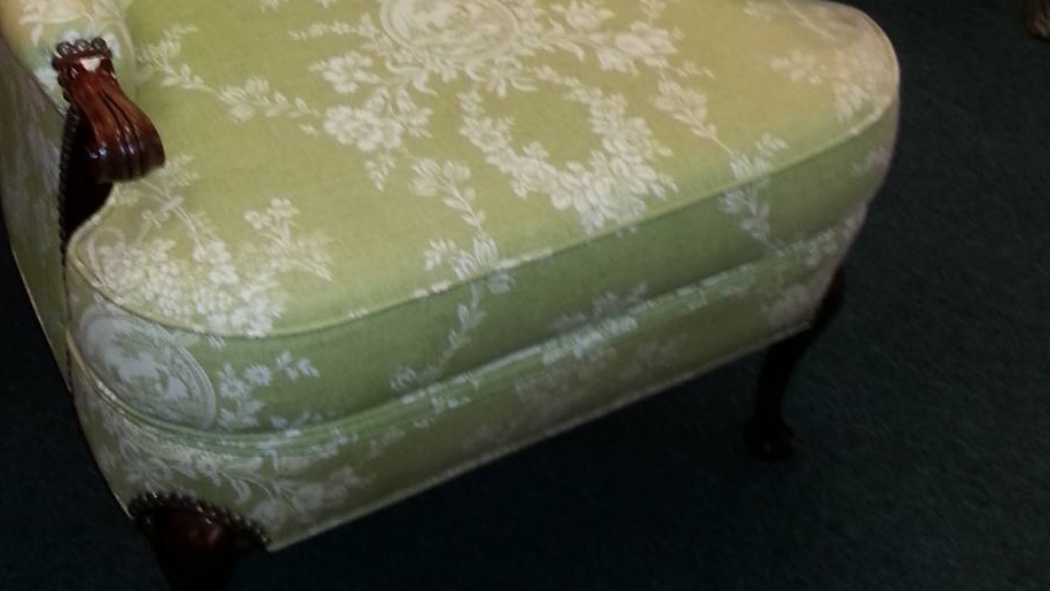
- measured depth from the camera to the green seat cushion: 1.71 meters
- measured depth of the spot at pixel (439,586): 1.92 meters
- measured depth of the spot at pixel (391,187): 1.67 meters
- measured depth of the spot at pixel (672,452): 2.06 meters
